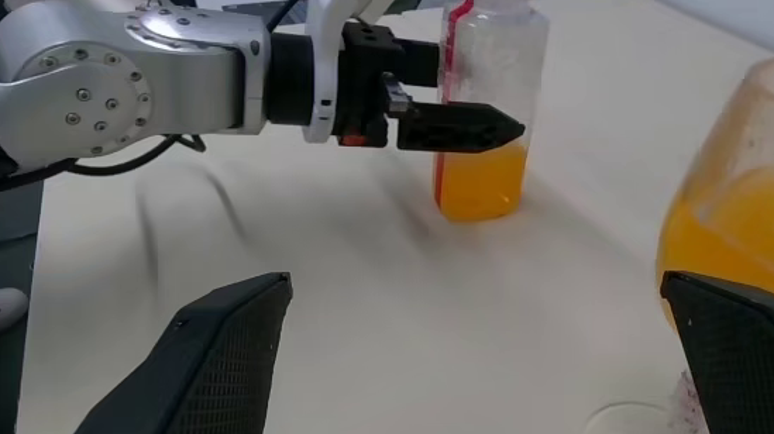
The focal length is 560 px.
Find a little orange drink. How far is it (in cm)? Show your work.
Pixel: (480, 183)
Edges: (442, 83), (539, 91)
Size in the image = sqrt((539 - 442)**2 + (91 - 83)**2) = 97 px
Real size ~ 5.8 cm
Distance from the camera = focal length * real size / size in the image = 560 * 5.8 / 97 = 33.5 cm
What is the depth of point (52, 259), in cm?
32.3
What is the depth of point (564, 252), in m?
0.35
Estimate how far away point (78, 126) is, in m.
0.25
